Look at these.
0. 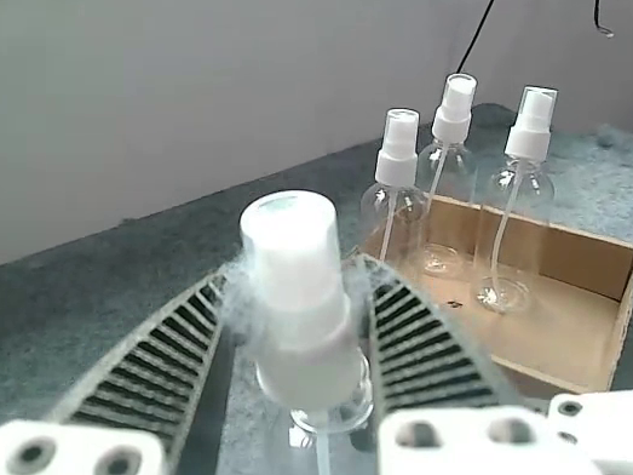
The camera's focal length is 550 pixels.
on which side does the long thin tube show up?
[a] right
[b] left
a
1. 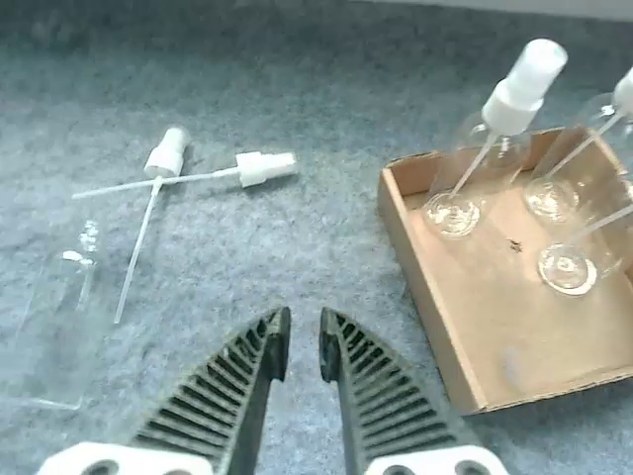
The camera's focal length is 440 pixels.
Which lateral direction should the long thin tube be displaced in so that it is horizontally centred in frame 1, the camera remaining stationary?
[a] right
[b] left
a
